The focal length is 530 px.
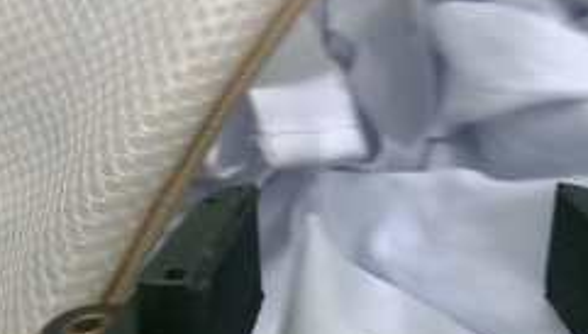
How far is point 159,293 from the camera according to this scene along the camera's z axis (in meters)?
0.069

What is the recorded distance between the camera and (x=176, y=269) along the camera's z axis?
0.073 meters

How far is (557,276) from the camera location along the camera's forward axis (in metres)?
0.090

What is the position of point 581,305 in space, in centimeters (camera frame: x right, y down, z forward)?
(4.9, 2.3, 8.4)

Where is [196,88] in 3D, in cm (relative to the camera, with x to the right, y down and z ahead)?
(-2.2, -1.8, 12.6)

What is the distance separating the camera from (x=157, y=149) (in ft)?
0.418

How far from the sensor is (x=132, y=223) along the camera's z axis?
0.128 metres

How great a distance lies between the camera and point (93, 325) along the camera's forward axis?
6.7 centimetres

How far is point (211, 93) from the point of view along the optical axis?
12.6cm

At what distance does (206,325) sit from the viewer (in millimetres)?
71

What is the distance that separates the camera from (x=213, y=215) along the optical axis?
8.8 cm

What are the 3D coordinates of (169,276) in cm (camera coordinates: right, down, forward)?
(-1.6, 1.5, 7.2)
